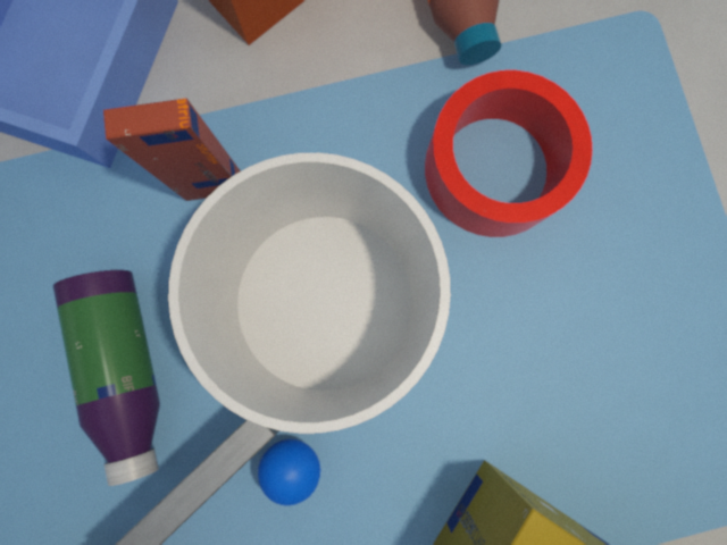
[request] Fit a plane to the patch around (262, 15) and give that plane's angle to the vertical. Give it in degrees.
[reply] Approximately 0 deg
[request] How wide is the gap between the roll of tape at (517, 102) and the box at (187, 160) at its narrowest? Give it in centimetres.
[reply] Approximately 13.1cm
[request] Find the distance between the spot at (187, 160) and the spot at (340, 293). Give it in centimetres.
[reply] Approximately 13.0cm
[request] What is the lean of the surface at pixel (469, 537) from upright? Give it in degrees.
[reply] Approximately 0 deg
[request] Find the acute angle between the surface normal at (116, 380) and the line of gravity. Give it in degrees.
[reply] Approximately 28 deg
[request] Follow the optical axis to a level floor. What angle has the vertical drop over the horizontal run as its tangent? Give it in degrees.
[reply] Approximately 83 deg
